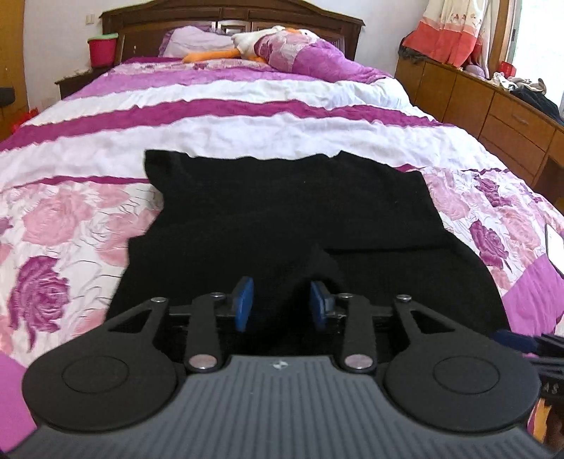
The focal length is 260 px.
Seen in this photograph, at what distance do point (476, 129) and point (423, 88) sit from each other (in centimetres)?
68.5

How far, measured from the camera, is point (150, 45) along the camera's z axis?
1451 mm

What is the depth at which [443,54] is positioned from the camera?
1563 millimetres

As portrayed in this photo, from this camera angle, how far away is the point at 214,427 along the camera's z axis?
3.8cm

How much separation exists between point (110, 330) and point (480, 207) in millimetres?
543

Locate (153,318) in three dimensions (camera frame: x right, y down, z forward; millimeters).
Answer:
(-43, 32, 77)

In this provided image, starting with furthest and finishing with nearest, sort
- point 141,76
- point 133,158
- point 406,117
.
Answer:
point 141,76
point 406,117
point 133,158

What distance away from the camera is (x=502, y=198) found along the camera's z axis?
0.456m

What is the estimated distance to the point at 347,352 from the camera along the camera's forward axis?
6.3cm

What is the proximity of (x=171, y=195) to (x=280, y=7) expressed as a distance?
2115 millimetres

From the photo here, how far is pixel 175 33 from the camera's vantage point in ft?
4.688

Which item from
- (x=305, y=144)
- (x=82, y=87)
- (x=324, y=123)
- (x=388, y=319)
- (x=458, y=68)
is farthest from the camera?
(x=458, y=68)

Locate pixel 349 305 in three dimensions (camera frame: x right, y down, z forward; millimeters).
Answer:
(25, 31, 94)

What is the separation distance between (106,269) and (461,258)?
39.6 centimetres

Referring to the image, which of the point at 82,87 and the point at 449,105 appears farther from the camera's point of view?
the point at 449,105

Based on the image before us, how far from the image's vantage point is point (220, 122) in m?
0.469

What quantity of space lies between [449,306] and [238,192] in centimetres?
27.1

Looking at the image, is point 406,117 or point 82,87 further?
point 82,87

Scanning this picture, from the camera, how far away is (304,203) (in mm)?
315

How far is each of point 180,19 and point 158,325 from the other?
7.221ft

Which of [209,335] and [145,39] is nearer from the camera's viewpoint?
[209,335]

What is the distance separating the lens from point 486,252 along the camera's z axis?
0.980 feet

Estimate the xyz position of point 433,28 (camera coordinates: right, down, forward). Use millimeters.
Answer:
(1363, -1745, 1595)
